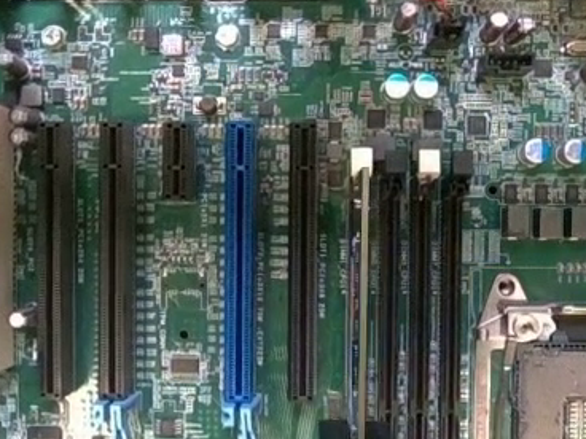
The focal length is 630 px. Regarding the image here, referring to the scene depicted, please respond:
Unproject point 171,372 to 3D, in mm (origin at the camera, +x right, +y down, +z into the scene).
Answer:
(-41, 52, 209)

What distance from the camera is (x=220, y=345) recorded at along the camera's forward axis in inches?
8.23

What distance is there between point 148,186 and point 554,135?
136mm

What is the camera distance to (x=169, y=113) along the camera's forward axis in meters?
0.212

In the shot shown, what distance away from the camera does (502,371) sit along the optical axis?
0.669 ft

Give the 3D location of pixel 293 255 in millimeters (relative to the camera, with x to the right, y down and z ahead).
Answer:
(0, 12, 204)

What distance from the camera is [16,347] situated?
210 millimetres

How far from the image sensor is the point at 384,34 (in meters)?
0.211

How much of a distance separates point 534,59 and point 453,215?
55mm

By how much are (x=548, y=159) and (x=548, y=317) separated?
0.172ft

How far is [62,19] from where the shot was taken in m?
0.214

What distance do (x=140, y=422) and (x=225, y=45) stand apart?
12.9 cm

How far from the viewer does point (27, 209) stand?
210 mm

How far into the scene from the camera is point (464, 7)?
0.685ft

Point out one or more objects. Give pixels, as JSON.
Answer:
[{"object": "ram", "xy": [363, 337]}]
